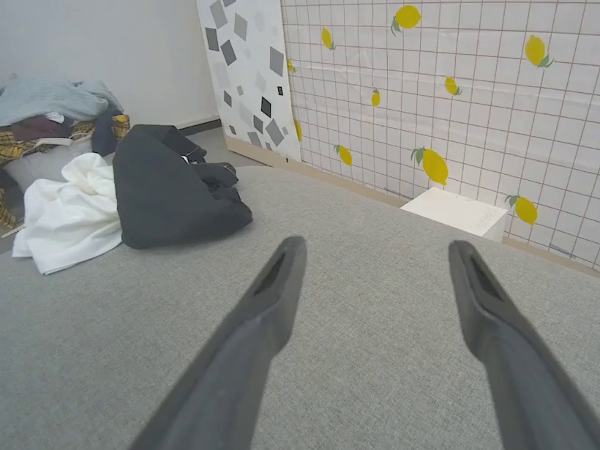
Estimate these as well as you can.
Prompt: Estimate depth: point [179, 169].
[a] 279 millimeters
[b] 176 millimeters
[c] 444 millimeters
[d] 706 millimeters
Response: [c]

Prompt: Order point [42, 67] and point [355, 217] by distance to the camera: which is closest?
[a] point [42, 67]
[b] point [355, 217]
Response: [b]

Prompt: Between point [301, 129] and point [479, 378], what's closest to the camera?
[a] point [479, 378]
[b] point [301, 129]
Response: [a]

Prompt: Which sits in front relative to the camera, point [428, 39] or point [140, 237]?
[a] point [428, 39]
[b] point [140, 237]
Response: [b]

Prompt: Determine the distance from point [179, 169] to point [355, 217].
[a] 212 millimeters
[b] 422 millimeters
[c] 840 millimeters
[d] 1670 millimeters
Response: [a]

